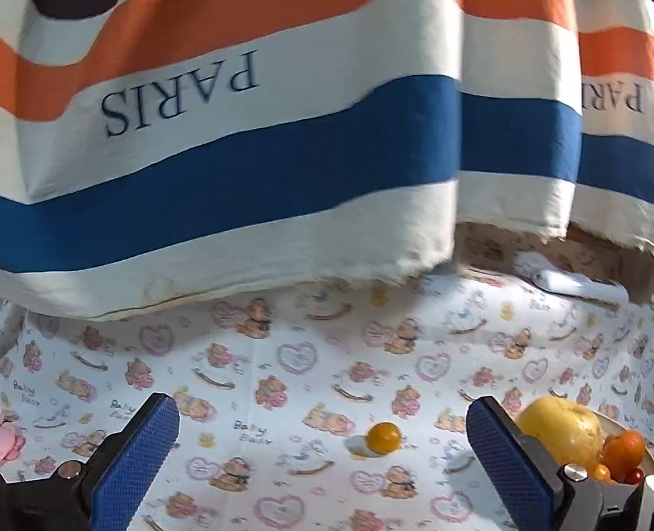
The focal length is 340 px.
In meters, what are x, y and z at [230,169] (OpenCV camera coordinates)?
(-0.063, -0.065, 0.215)

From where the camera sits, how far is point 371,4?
179 mm

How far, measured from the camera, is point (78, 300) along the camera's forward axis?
0.677 ft

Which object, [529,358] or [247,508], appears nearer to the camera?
[247,508]

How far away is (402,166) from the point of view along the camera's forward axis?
0.18 metres

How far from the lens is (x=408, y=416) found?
1.013 ft

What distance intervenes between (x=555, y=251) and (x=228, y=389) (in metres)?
0.47

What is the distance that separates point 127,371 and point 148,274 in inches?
5.25

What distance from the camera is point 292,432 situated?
284 millimetres

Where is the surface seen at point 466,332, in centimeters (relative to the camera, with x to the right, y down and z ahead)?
(13.3, 6.2, 30.2)

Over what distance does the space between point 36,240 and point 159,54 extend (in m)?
0.17

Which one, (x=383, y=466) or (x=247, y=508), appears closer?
(x=247, y=508)

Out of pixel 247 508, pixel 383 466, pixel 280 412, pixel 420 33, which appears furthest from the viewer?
pixel 280 412

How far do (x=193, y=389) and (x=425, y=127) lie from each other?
290 millimetres

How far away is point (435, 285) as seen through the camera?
0.30 metres

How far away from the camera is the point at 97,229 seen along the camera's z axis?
0.705 ft

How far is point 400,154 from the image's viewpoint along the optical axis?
17.6cm
